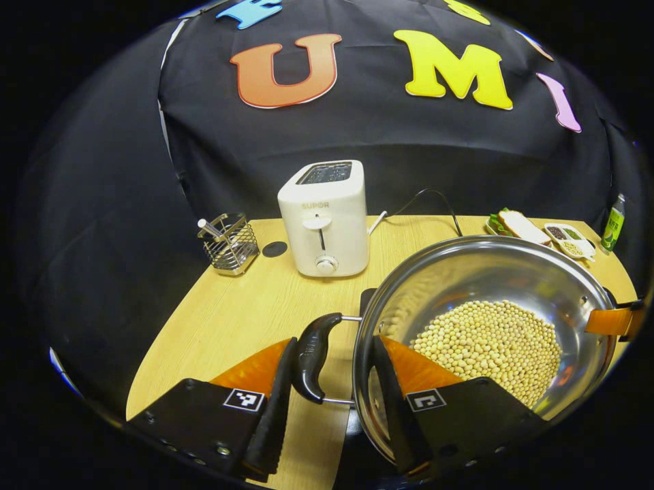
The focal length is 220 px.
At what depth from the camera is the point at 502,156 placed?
416 millimetres

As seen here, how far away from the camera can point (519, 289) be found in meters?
0.175

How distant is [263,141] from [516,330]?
2.117 feet

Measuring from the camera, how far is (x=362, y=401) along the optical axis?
91mm

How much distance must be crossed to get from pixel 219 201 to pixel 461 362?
69.9cm

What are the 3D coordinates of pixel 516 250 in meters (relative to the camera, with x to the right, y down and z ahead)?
(0.206, 0.005, 0.171)

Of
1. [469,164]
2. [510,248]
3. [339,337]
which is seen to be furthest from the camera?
[469,164]

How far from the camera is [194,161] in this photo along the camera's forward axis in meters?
0.526

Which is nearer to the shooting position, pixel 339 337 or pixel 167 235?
pixel 339 337

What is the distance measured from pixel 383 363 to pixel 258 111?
24.17 inches

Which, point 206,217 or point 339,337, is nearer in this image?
point 339,337

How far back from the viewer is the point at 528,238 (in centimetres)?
29.1

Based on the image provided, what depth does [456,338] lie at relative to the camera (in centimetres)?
16.5

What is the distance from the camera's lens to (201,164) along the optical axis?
1.740ft

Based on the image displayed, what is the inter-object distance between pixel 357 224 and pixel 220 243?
0.703ft

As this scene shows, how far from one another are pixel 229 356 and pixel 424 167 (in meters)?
0.598

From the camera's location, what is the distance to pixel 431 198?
530 mm

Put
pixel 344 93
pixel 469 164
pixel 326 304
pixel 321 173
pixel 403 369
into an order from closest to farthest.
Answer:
pixel 403 369, pixel 326 304, pixel 321 173, pixel 344 93, pixel 469 164

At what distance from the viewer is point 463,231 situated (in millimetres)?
406

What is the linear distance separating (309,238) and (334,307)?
111 mm

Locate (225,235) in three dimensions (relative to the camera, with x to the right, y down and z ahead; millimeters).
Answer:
(-157, -17, 311)

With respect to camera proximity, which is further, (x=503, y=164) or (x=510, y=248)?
(x=503, y=164)

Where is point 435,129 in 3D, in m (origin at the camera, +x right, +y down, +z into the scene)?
(0.266, -0.335, 0.427)
